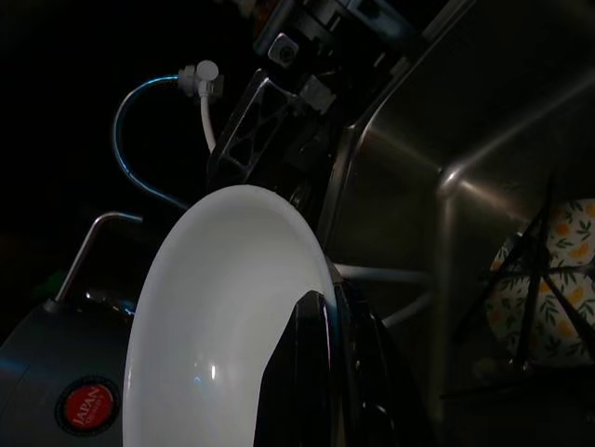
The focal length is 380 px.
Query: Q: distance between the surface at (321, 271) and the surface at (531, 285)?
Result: ~16.1 inches
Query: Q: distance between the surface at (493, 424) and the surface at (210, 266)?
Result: ~14.3 inches
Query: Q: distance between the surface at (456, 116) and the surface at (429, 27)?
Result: ~5.1 inches
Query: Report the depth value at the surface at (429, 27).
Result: ~18.8 inches
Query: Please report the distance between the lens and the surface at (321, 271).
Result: ~4.1 inches
